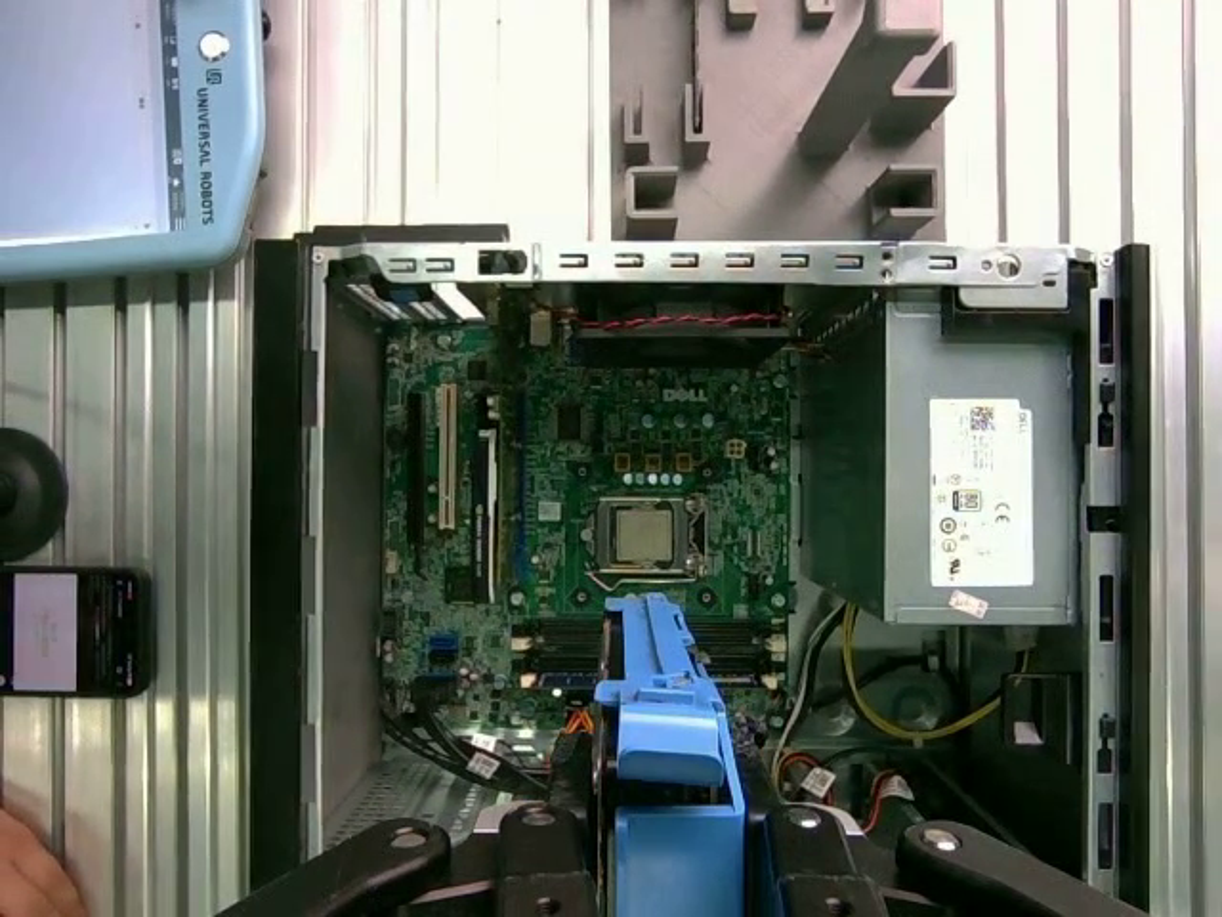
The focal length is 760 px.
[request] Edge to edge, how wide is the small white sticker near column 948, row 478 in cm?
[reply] 4.2 centimeters
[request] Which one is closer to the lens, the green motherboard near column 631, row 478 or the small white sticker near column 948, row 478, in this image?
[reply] the small white sticker
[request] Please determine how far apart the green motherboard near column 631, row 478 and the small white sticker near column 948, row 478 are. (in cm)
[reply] 18.6 centimeters
